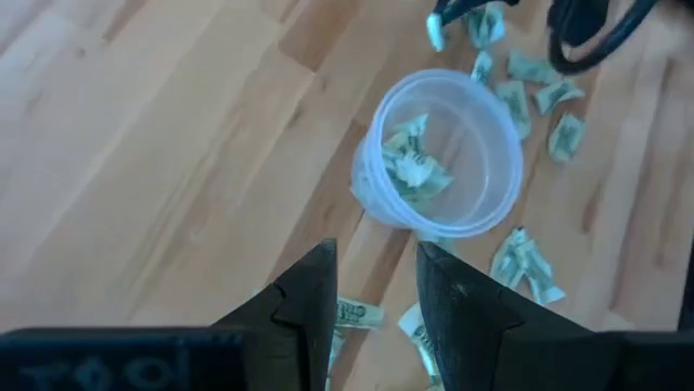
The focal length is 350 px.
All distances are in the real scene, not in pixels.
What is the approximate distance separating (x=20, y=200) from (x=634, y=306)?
20.74 inches

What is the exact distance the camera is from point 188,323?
0.234 metres

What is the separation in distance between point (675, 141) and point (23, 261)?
0.631 m

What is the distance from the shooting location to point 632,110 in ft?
1.319

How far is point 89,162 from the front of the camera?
0.761 ft

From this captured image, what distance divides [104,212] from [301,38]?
7.81 inches

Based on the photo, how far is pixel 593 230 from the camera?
0.354 m

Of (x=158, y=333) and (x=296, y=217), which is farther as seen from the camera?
(x=296, y=217)

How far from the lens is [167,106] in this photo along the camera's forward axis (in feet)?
0.828

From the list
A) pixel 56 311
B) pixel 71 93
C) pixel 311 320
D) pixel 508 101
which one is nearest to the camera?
pixel 311 320

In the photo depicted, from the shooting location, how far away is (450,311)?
0.265 ft

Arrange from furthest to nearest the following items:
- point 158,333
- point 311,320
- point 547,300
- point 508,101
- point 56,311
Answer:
point 508,101 → point 547,300 → point 56,311 → point 311,320 → point 158,333

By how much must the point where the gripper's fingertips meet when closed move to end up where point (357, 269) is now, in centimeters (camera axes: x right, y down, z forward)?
(-0.4, 3.6, 16.5)

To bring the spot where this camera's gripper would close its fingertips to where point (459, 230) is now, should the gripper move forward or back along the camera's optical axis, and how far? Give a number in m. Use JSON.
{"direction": "forward", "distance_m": 0.101}

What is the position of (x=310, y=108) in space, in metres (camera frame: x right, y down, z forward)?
(-0.031, -0.074, 0.285)

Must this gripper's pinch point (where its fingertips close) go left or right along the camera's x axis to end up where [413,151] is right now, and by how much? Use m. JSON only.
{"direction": "right", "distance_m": 0.036}

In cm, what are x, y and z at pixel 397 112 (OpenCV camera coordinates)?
(3.2, -5.8, 23.7)

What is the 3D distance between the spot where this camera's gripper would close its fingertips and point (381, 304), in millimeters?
179

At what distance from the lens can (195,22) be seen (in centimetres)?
26.9

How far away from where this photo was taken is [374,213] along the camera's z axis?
275mm

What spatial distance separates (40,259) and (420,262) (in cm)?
24.0

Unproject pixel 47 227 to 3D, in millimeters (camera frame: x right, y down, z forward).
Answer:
(-191, 18, 219)

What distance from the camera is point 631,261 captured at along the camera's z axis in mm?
363

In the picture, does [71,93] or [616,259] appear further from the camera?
[616,259]

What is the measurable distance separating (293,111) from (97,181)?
0.475ft

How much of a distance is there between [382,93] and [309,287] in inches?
10.29

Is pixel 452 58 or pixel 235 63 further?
pixel 452 58
